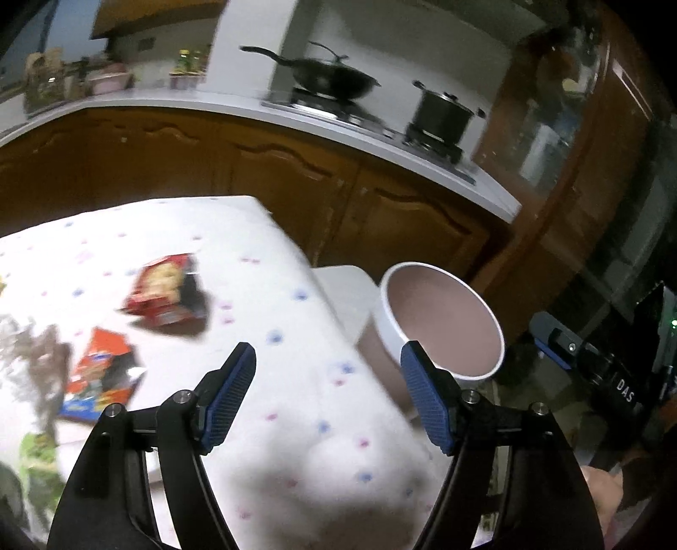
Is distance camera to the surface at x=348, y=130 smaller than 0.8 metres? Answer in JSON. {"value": true}
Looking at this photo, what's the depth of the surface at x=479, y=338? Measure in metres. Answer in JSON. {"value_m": 0.354}
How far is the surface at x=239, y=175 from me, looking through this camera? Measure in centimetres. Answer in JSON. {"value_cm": 76.0}
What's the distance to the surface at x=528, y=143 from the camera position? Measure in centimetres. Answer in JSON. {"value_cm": 65.6}
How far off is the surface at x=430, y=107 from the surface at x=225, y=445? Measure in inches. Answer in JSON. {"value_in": 39.9}
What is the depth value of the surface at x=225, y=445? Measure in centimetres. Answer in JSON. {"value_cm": 16.0}
